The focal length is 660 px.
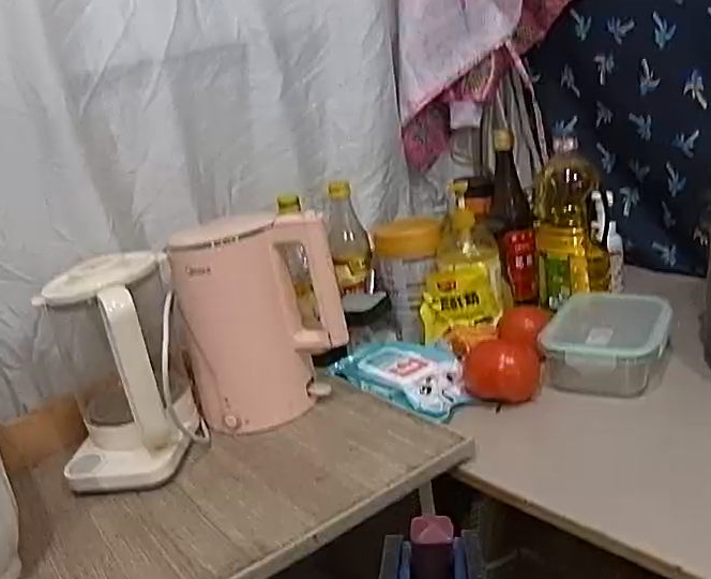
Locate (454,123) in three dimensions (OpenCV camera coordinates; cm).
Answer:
(16.3, -28.7, 111.2)

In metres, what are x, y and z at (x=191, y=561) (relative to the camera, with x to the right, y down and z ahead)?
(-0.151, 0.234, 0.543)

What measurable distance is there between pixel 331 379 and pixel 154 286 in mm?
269

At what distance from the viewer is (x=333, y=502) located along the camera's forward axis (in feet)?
1.964

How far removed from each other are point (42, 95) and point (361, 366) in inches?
20.71

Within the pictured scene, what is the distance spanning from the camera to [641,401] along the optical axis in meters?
0.716

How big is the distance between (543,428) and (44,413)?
2.023 ft

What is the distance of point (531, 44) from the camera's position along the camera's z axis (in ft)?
3.690

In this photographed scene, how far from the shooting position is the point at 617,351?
709mm

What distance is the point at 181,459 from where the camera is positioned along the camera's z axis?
0.721 metres

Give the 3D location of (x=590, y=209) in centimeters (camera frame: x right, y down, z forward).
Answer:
(34.2, -12.5, 93.5)

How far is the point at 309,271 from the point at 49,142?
35.8cm

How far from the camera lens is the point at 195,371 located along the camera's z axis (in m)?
0.759

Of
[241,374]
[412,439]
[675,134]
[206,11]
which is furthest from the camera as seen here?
[675,134]

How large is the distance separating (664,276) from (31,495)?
1.057 m

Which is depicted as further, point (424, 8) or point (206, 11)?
point (424, 8)

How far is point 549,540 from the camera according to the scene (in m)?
0.761

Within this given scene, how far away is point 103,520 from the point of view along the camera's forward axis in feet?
2.056

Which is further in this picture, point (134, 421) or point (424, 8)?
point (424, 8)

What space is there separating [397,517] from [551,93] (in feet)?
2.668

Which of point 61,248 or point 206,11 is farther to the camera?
point 206,11

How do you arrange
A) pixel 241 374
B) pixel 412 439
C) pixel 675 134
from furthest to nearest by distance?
pixel 675 134 > pixel 241 374 > pixel 412 439

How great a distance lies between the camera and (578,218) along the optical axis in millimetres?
914
